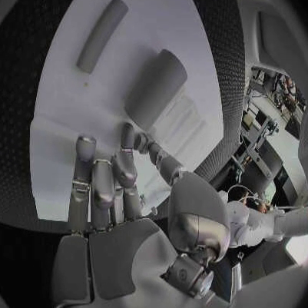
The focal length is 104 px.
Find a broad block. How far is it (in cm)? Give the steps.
Location: (156, 87)
Endpoints: (131, 119), (178, 58)
Span in pixels = √((178 − 131)² + (119 − 58)²) = 77 px
Physical span ≈ 5.7 cm
Depth = focal length × physical span ÷ span in pixels = 104 × 5.7 ÷ 77 = 7.7 cm
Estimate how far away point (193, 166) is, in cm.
29.0
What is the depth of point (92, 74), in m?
0.073
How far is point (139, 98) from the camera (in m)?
0.081
